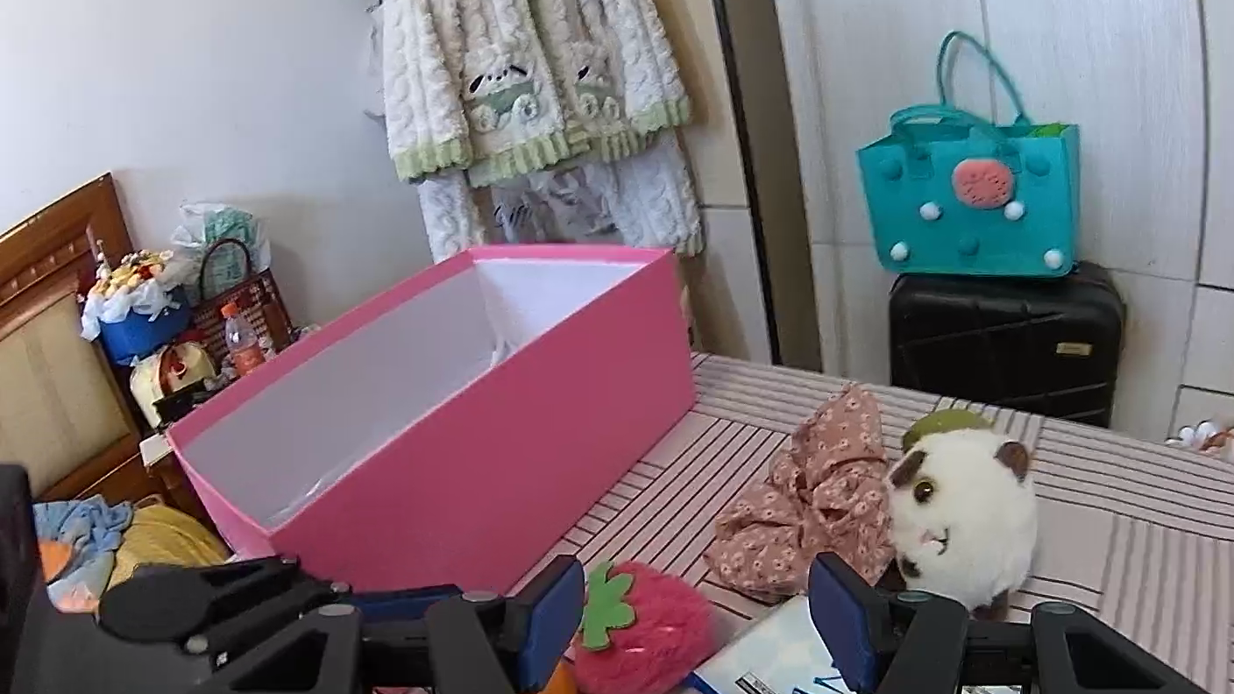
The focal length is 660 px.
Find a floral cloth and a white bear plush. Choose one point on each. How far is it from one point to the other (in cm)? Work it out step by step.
Floral cloth: at (820, 497), depth ≈ 28.8 cm
White bear plush: at (961, 489), depth ≈ 23.5 cm
Offset across the image ≈ 4.6 cm
Depth offset = 28.8 - 23.5 = 5.3 cm
Total distance = √(offset across the image² + depth offset²) = √(4.6² + 5.3²) = 7.0 cm
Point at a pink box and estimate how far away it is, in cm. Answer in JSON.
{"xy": [426, 442], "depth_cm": 26.6}
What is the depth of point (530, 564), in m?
0.336
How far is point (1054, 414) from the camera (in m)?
0.842
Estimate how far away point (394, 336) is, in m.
0.455
